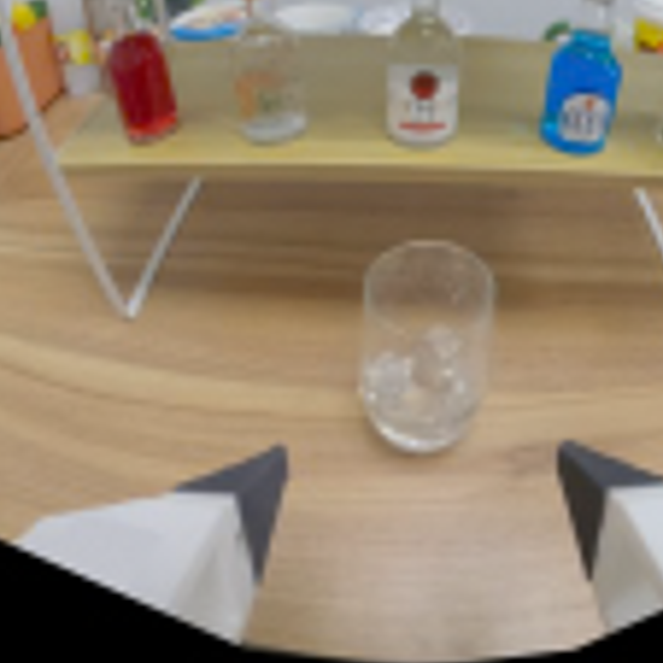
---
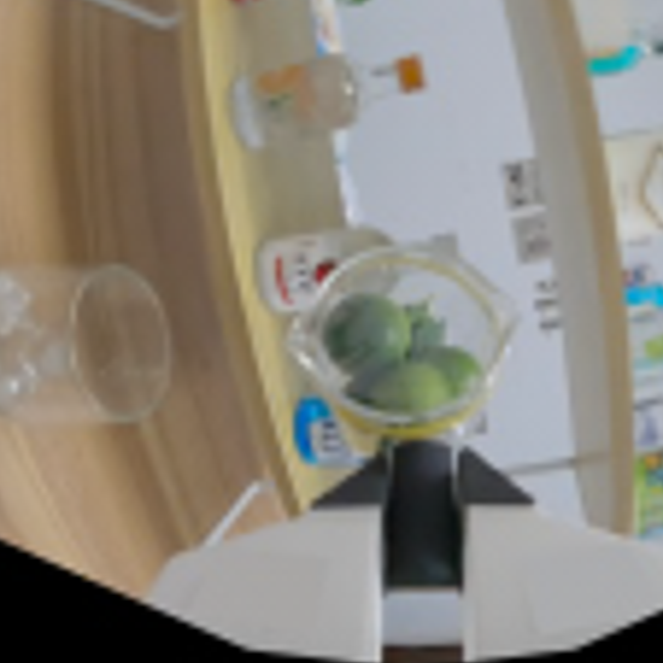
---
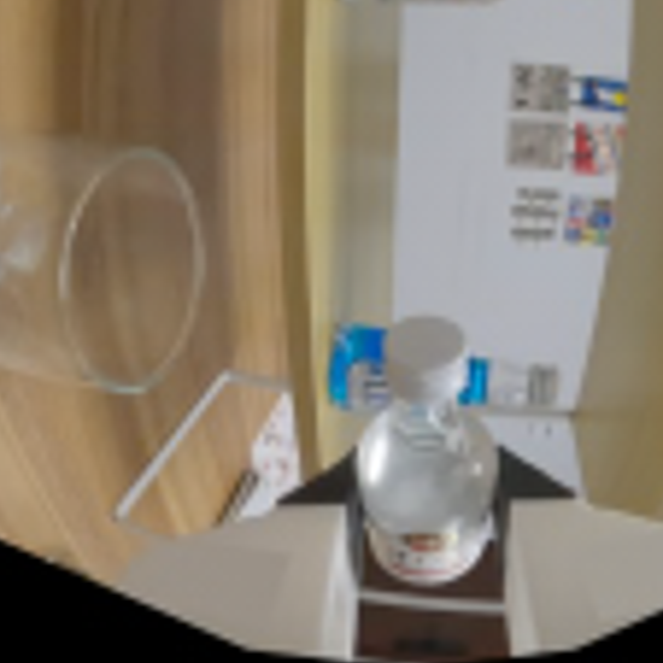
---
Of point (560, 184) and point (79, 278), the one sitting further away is point (560, 184).
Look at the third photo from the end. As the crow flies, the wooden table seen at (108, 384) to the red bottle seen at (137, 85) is 227 millimeters.
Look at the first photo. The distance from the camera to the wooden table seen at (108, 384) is 379 millimeters.
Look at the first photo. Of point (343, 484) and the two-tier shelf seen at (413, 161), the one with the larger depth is point (343, 484).
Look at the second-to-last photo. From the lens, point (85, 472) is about 315 millimeters away.
